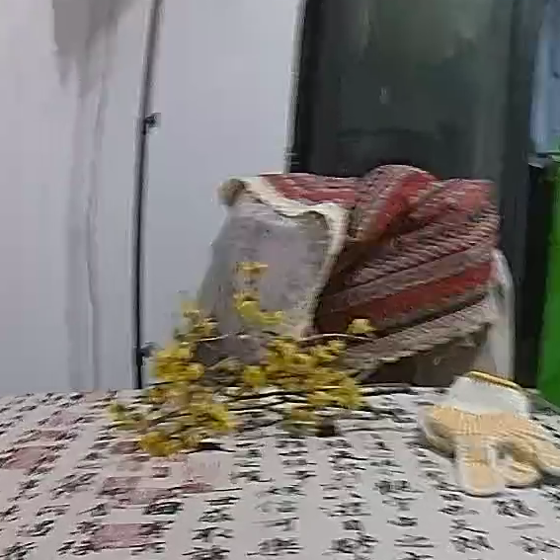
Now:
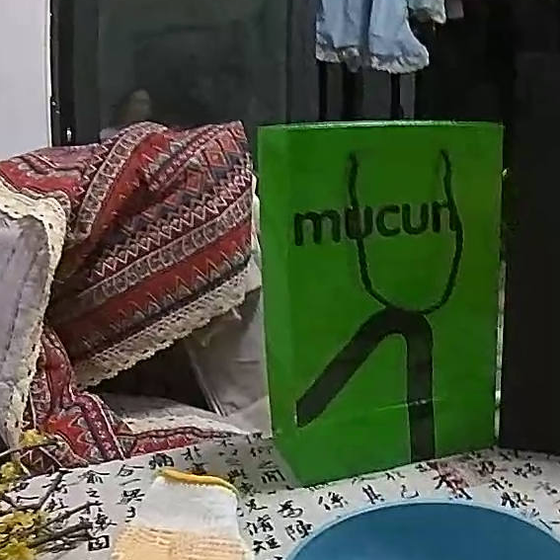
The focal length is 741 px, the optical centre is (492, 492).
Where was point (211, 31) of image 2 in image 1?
[437, 115]
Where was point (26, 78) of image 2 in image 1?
[268, 126]
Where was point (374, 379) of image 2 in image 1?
out of view
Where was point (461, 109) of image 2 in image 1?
out of view
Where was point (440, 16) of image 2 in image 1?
out of view
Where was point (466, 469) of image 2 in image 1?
out of view
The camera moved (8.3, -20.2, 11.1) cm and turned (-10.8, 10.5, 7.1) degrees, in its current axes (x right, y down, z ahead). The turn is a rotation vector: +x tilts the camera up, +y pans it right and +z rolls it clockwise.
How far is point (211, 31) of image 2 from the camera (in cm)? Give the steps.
In image 1: (437, 115)
Lens distortion: too large to triangulate
Depth by eye ≈ 159.2 cm
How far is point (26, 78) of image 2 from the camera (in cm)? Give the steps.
In image 1: (268, 126)
Lens distortion: too large to triangulate
Depth by eye ≈ 131.5 cm
